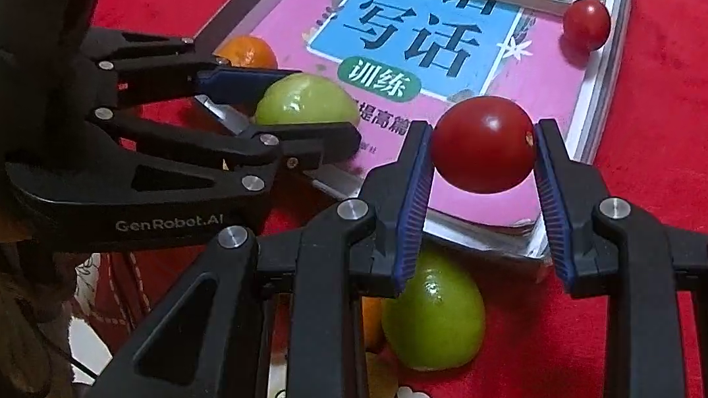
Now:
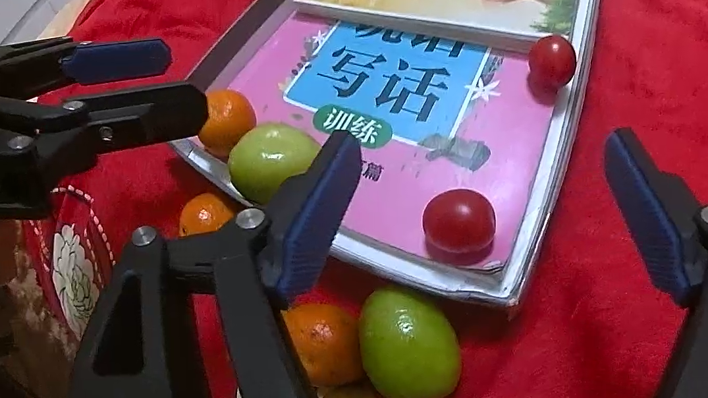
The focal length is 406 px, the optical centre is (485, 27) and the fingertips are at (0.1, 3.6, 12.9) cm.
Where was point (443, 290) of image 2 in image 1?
[472, 249]
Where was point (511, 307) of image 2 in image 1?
[539, 269]
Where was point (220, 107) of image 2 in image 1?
[242, 54]
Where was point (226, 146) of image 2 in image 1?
[247, 95]
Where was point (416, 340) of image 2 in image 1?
[444, 302]
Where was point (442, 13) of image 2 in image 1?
out of view
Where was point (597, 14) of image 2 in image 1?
out of view
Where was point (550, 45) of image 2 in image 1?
[585, 7]
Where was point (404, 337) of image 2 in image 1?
[431, 299]
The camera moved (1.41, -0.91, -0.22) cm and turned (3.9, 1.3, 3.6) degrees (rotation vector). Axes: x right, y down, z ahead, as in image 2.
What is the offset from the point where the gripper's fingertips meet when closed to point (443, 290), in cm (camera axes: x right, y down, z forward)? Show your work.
Same point in image 1: (472, 249)
Lens distortion: too large to triangulate
Depth by eye ≈ 12.4 cm
Right of the camera ≈ -1.5 cm
Down from the camera ≈ 9.5 cm
From the fingertips = (right, down, depth) − fingertips = (-1.5, 9.5, 12.4) − (0.1, 3.6, 12.9) = (-1.6, 5.9, -0.5) cm
If I closed now, would that point be between the fingertips? no
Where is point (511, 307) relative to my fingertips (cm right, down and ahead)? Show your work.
Same point in image 1: (539, 269)
Lens distortion: too large to triangulate
Depth by eye ≈ 11.8 cm
Right of the camera ≈ 0.9 cm
Down from the camera ≈ 9.9 cm
From the fingertips = (right, down, depth) − fingertips = (0.9, 9.9, 11.8) − (0.1, 3.6, 12.9) = (0.8, 6.3, -1.1) cm
If I closed now, would that point be between the fingertips? no
